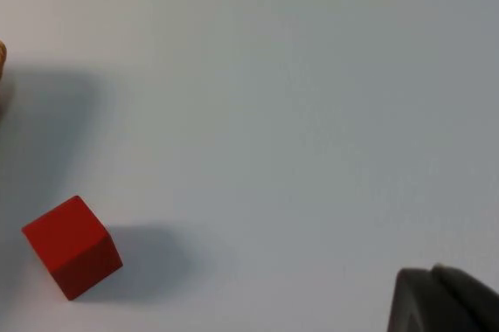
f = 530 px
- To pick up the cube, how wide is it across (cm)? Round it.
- The true width of the cube is 5 cm.
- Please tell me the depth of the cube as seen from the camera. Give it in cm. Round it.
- The estimated depth of the cube from the camera is 39 cm.
